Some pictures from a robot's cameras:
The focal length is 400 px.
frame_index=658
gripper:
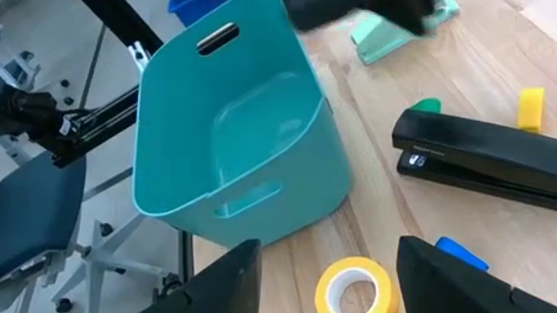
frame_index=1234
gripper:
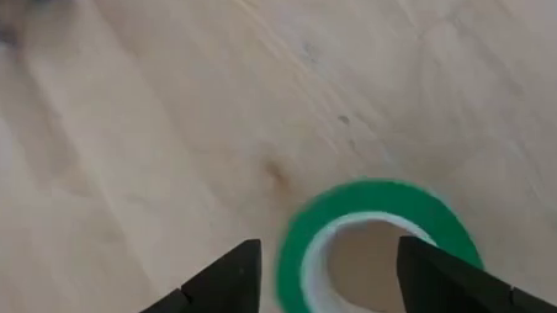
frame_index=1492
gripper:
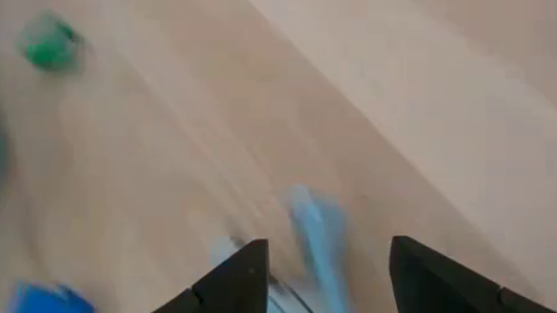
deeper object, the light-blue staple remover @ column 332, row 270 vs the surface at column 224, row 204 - the surface at column 224, row 204
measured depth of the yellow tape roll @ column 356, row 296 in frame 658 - 32.0 cm
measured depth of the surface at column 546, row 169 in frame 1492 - 12.9 cm
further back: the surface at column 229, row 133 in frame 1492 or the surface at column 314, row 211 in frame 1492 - the surface at column 229, row 133 in frame 1492
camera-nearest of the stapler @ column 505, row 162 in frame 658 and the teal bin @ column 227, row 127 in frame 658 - the stapler
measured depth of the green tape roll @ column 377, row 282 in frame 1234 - 13.8 cm
